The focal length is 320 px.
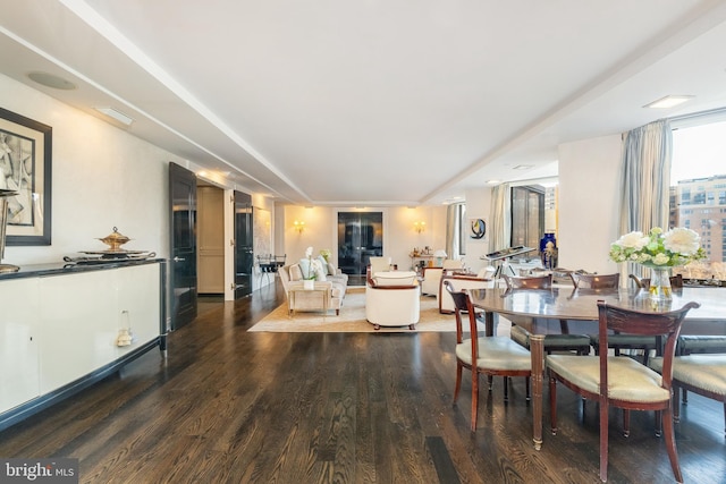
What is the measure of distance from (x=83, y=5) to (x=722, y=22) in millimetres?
3873

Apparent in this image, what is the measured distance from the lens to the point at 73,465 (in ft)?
6.05

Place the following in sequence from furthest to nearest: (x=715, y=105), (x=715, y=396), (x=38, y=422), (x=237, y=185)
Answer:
1. (x=237, y=185)
2. (x=715, y=105)
3. (x=38, y=422)
4. (x=715, y=396)

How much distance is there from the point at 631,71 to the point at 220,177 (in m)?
6.35

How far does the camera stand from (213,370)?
10.6ft

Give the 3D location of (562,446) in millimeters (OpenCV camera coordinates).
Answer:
(1261, 1293, 2021)

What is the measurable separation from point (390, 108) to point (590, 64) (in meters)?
1.82

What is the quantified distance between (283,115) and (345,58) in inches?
56.2

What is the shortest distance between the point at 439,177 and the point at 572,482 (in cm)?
647

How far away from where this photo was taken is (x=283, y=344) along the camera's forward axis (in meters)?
4.08

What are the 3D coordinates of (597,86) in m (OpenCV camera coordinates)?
(2.16, -1.43, 2.95)

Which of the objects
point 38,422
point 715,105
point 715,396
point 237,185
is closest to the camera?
point 715,396

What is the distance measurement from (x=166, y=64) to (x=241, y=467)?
9.91ft

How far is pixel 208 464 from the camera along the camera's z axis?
185 cm

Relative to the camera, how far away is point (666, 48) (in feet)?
7.45

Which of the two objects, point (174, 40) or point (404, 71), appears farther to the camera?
point (404, 71)

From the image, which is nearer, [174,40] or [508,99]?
[174,40]

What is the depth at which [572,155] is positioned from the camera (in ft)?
14.2

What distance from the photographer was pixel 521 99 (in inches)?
130

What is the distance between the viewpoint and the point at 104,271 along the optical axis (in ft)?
9.12

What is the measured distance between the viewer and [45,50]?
7.32 feet

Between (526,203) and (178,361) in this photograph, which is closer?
(178,361)

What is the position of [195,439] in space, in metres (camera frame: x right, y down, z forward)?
(-1.09, 1.29, 2.08)
